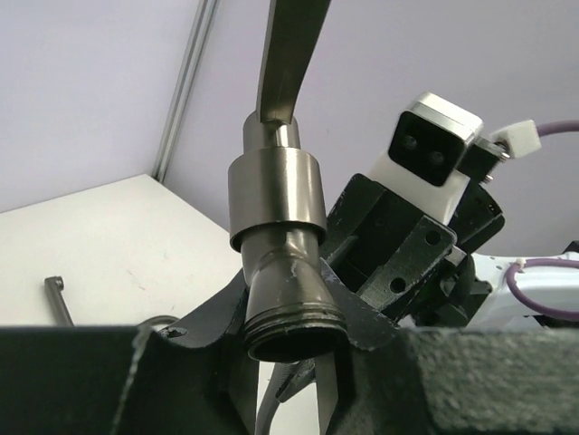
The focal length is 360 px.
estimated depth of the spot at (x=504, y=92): 615 mm.
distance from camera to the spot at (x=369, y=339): 69 mm.
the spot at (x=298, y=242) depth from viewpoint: 95 mm.
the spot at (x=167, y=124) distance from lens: 898 mm.
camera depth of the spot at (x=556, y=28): 560 mm.
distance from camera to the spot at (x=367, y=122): 725 mm.
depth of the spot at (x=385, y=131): 717 mm.
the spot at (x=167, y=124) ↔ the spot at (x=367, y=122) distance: 503 mm.
